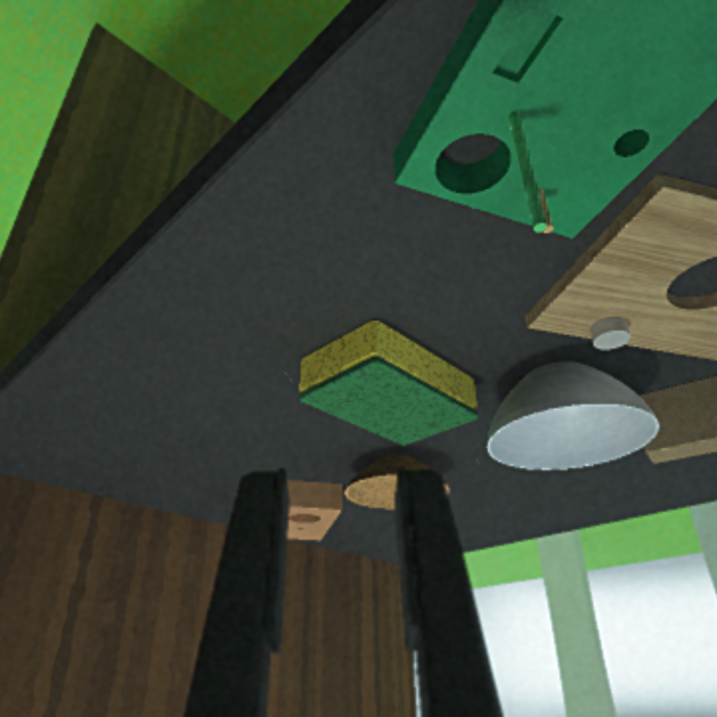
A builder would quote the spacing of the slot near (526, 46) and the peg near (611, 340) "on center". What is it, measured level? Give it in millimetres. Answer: 213 millimetres
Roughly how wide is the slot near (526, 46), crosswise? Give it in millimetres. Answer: 11 millimetres
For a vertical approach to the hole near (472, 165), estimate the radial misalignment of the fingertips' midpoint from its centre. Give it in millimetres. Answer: 78 millimetres
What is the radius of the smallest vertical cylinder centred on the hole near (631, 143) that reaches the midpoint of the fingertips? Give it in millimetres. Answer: 126 millimetres
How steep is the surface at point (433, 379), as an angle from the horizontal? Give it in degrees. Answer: 87 deg
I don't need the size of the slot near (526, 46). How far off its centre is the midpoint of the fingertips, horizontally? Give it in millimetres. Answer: 64 millimetres
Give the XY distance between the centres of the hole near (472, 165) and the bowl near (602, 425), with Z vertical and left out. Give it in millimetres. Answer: 243 millimetres
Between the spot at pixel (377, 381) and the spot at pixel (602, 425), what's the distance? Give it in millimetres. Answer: 197 millimetres
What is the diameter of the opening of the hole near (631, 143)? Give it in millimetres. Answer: 14 millimetres
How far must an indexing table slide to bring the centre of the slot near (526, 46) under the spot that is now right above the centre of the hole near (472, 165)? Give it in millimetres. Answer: 52 millimetres
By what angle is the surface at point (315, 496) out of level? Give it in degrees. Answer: 89 deg
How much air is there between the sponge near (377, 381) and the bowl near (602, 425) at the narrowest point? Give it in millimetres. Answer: 10 millimetres
